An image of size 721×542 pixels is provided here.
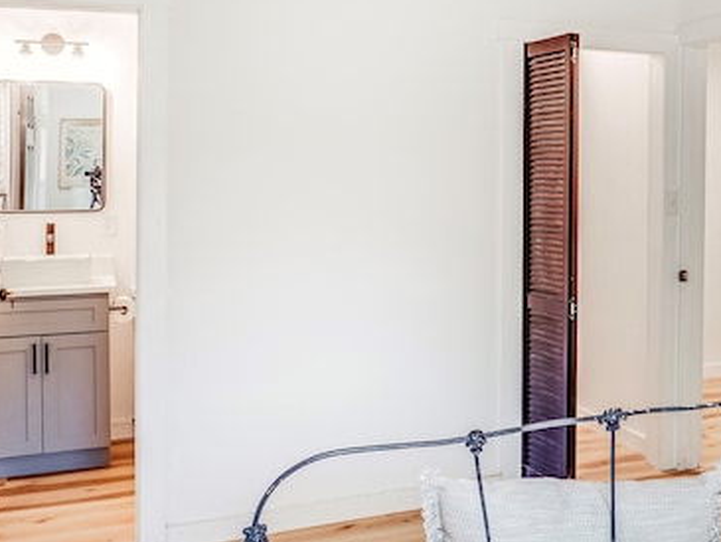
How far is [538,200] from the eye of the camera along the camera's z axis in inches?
154

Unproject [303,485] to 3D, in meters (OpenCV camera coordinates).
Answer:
(-0.23, 0.90, 3.86)

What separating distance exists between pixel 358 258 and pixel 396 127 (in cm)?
58

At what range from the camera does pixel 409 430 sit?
3974 mm

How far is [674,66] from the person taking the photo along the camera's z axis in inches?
166

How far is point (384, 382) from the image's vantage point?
3929 mm

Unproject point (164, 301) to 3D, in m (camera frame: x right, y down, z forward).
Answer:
(-0.75, 0.12, 3.62)

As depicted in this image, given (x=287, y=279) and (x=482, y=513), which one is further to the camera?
(x=287, y=279)

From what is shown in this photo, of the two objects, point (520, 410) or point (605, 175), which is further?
point (605, 175)

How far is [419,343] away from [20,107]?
2596mm

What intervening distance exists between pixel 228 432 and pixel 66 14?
2461 millimetres

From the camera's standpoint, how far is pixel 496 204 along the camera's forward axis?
4024 mm

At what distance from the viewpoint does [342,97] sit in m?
3.79

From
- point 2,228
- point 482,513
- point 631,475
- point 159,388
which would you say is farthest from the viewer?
point 2,228

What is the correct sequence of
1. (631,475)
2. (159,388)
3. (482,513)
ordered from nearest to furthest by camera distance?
(482,513) < (159,388) < (631,475)

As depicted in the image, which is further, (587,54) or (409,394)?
(587,54)

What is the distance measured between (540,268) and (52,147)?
2790 millimetres

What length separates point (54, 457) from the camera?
4745mm

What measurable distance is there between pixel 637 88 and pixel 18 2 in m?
2.94

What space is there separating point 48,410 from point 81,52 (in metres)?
1.91

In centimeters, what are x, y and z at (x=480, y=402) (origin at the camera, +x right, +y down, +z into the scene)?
(55, 59, 406)

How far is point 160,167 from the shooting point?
358cm

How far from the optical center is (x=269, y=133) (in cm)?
371
